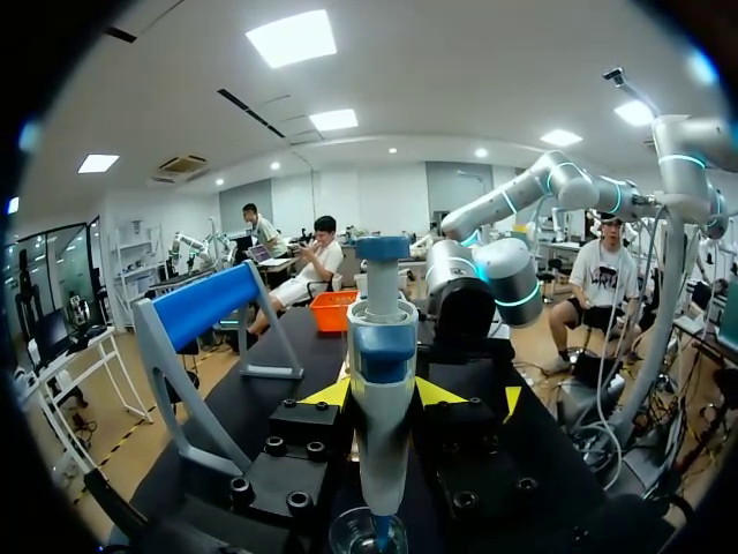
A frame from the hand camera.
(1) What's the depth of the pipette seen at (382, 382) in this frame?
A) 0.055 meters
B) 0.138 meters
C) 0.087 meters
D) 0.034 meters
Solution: C
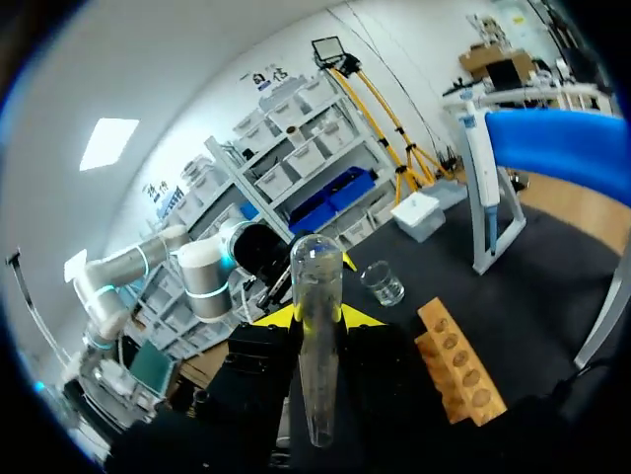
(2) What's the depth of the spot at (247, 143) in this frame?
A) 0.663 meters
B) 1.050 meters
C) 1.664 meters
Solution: C
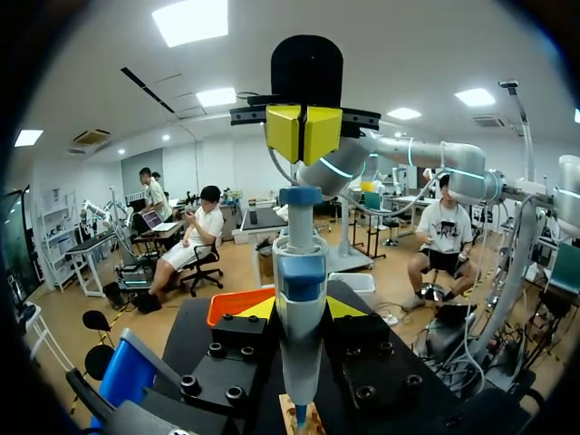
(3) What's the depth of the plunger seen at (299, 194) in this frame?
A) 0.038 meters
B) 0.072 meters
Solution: B
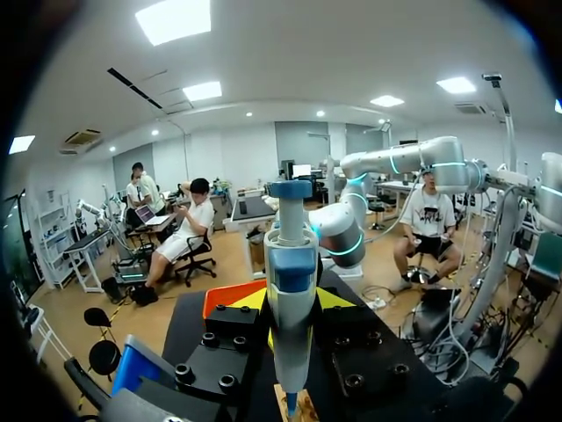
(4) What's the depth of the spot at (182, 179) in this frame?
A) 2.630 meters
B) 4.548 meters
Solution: B
